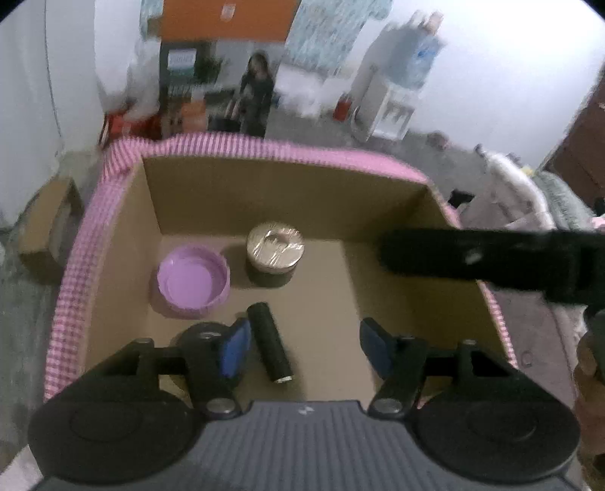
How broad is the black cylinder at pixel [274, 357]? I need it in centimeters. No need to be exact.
2

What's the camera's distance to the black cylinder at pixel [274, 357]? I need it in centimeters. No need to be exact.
24

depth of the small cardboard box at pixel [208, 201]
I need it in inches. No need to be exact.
11

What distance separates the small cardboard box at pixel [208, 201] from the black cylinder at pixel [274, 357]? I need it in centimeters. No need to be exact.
17

